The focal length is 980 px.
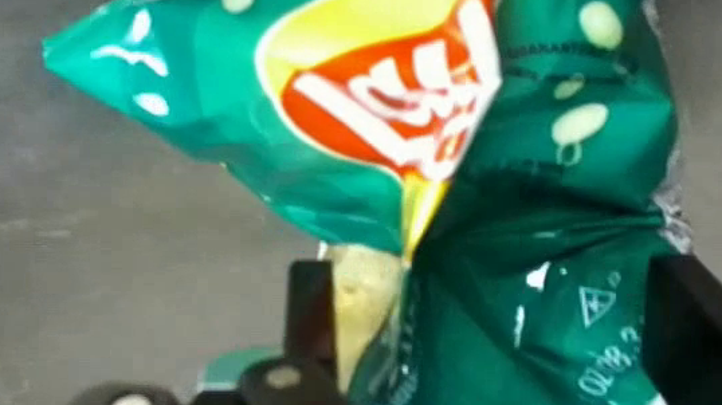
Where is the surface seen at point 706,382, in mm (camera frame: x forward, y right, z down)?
(144, 50, 26)

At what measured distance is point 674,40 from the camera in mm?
208

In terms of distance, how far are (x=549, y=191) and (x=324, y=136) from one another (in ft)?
0.134

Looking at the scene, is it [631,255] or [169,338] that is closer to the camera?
[631,255]

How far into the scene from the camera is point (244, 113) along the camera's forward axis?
150mm

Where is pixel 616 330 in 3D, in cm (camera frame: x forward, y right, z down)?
(16.8, 4.3, 2.2)

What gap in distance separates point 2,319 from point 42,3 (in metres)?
0.091

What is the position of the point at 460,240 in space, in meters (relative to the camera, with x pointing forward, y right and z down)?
(0.168, 0.017, 0.007)

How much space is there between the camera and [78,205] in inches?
9.21

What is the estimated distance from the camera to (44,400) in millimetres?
268

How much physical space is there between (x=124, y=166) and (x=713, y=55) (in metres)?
0.133

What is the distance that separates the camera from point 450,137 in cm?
14.7

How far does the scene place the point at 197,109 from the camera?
0.152 metres

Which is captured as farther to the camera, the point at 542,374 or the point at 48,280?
the point at 48,280

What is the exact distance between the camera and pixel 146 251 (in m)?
0.243

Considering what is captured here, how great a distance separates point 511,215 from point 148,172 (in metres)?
0.099

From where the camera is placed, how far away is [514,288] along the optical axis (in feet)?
0.553

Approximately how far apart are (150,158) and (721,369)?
13.7 cm

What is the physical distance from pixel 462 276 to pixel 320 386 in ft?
0.188

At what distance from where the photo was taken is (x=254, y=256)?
0.244 m

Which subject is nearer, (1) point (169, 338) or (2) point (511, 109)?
(2) point (511, 109)
